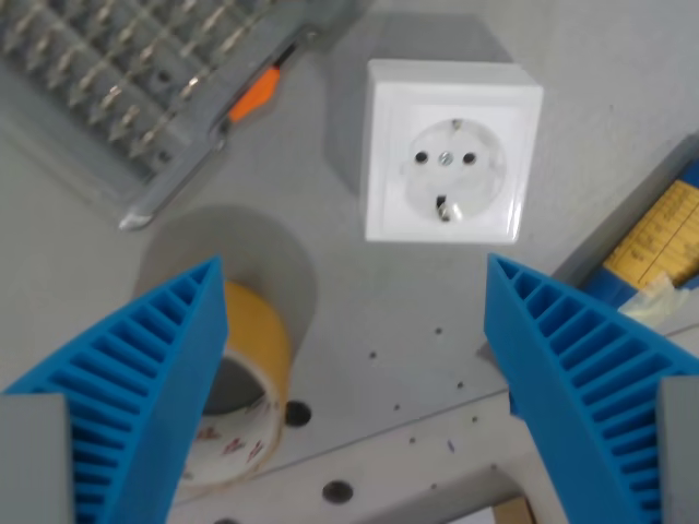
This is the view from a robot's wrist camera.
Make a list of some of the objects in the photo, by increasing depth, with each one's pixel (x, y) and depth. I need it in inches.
- white power socket: [448, 146]; 10.2 in
- gray metal rack: [139, 94]; 10.4 in
- yellow tape roll: [226, 448]; 12.9 in

